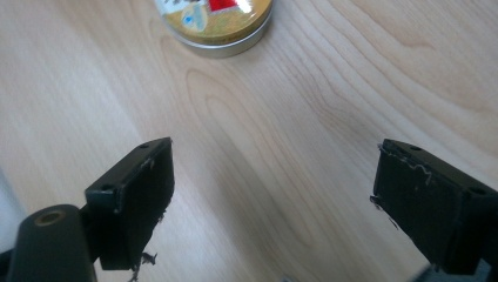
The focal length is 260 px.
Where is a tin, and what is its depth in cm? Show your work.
Position in the image: (214, 22)
Edges: (170, 28), (264, 28)
Apparent span = 264 - 170 = 94 px
Real span: about 5.3 cm
Distance = focal length * real span / apparent span = 260 * 5.3 / 94 = 14.7 cm
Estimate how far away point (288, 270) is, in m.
0.142
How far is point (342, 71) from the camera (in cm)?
16.0
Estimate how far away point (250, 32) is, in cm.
14.2
